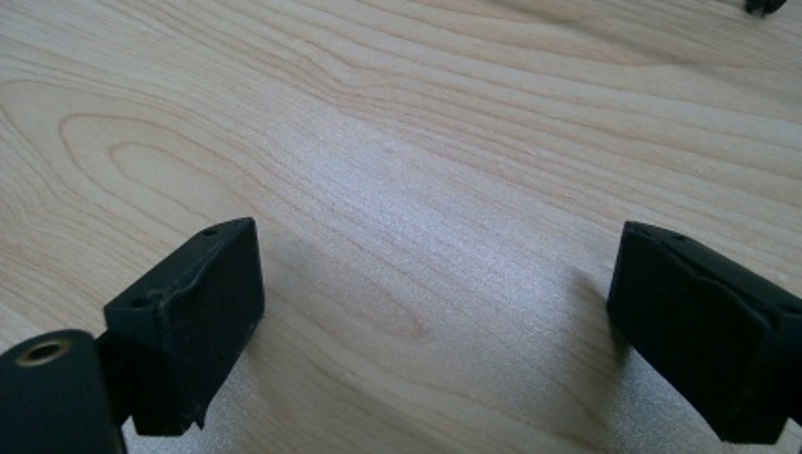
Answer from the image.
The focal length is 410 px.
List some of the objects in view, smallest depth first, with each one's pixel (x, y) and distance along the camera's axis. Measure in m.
- small black object: [173, 337]; 0.066 m
- small black object: [723, 335]; 0.069 m

